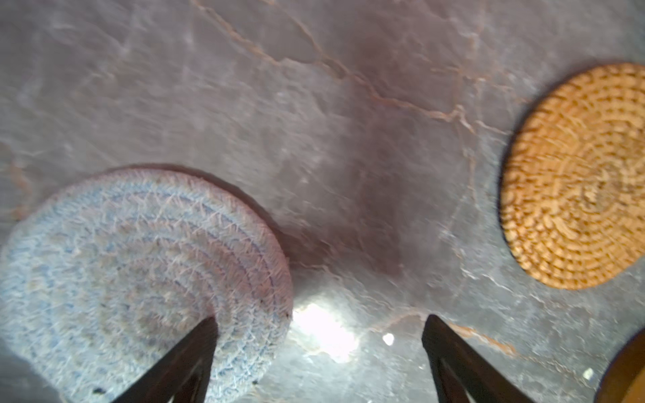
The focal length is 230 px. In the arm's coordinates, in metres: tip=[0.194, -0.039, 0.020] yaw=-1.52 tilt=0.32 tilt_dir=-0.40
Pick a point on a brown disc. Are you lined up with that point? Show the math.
Brown disc: at (572, 197)
Going straight down, the gripper lands at: (313, 307)
Error right in the picture ≈ 0.132 m
Error up in the picture ≈ 0.047 m
Picture right, in the arm's axes = (cos(yaw), sin(yaw)) = (cos(-1.52), sin(-1.52)) = (0.051, -0.999)
Picture up, in the arm's axes = (-sin(yaw), cos(yaw)) = (0.999, 0.051)
Move = error right * picture right + error up * picture up = 0.132 * (0.051, -0.999) + 0.047 * (0.999, 0.051) = (0.054, -0.129) m
Target = tip + move = (0.194, -0.039) + (0.054, -0.129) = (0.248, -0.168) m
Length of the move = sqrt(0.054^2 + (-0.129)^2) = 0.140 m
Lined up (within 0.02 m)? 0.140 >= 0.02, so no
